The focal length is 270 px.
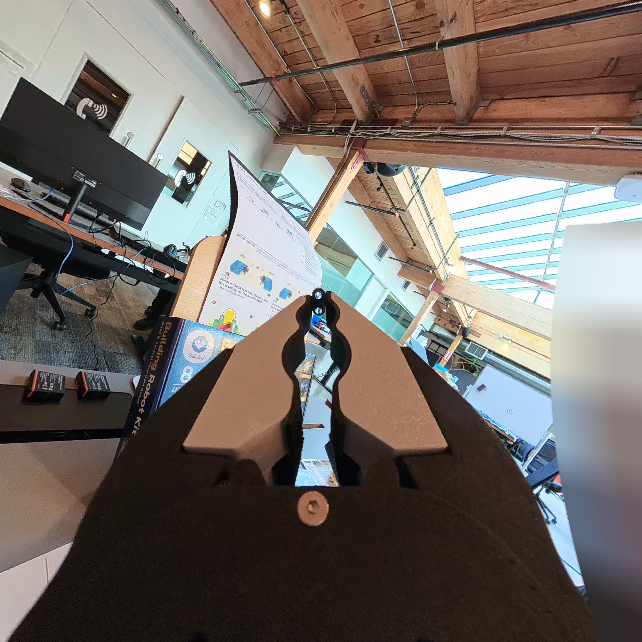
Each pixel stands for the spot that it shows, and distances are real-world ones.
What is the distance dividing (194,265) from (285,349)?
15.45 inches

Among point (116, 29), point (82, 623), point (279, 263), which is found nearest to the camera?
point (82, 623)

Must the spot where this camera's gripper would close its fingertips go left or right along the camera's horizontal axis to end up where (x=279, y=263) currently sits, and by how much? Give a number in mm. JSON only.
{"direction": "left", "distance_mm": 87}

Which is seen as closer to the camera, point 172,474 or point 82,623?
point 82,623

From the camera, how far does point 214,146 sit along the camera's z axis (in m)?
3.994

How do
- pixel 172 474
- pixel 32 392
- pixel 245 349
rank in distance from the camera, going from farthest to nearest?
pixel 32 392, pixel 245 349, pixel 172 474

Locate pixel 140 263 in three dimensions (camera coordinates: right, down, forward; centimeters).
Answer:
(-93.1, -29.7, 139.3)

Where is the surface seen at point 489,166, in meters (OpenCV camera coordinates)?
(1.546, -1.414, 2.469)

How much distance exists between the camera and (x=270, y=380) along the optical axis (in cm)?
8.2

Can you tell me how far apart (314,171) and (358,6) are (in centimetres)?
224.3

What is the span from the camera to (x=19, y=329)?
1552 millimetres

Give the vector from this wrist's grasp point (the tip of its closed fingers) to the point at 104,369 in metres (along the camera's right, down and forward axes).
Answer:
(-1.318, 0.313, 1.490)

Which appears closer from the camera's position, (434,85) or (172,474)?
(172,474)

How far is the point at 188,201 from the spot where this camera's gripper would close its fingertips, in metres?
4.799

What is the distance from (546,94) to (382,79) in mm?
1591

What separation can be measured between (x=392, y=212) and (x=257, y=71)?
112.93 inches

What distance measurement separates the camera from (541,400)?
10.743 feet

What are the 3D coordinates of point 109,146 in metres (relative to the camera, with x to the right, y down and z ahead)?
(-0.942, -0.776, 1.200)

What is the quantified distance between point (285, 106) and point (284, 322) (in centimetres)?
553.0

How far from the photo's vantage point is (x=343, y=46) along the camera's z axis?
267.8 centimetres

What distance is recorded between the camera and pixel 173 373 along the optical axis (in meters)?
0.333

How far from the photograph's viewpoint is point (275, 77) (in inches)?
121.48

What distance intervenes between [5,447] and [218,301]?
0.303 metres

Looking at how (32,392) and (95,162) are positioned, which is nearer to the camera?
(32,392)

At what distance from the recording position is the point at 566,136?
2.020m

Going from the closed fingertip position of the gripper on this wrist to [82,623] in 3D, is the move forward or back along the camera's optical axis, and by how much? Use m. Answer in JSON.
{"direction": "back", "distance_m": 0.114}

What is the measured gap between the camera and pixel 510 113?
7.795ft
